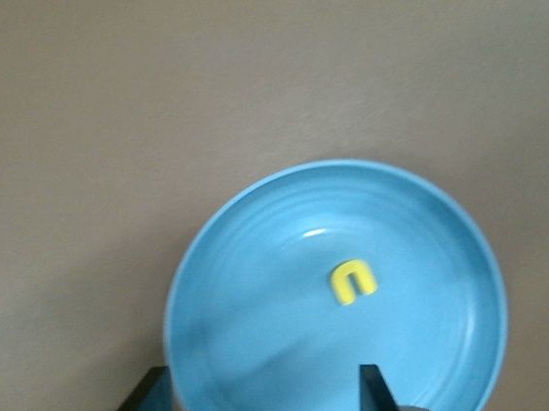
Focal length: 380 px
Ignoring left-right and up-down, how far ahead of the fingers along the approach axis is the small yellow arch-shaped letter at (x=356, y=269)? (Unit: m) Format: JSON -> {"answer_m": 0.065}
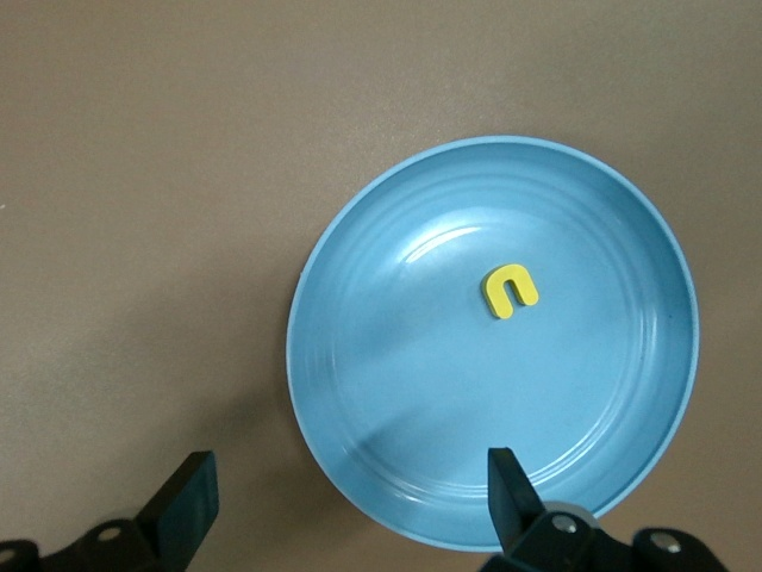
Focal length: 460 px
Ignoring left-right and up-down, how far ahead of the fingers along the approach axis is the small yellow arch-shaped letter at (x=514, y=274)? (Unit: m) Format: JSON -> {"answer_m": 0.064}
